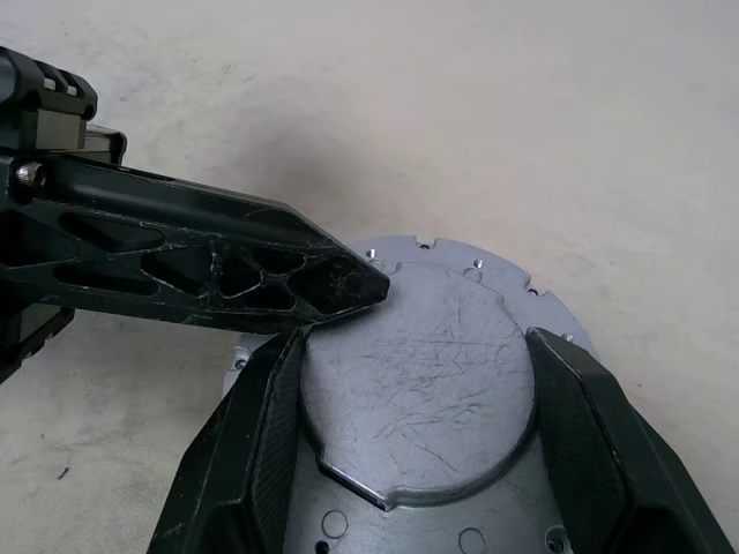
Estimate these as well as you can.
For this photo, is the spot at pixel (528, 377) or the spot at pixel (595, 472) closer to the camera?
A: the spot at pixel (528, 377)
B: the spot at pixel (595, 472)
B
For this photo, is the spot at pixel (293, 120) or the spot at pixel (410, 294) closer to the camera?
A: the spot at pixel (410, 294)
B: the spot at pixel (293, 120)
A
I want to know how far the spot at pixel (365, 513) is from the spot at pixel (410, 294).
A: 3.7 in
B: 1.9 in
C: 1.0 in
B
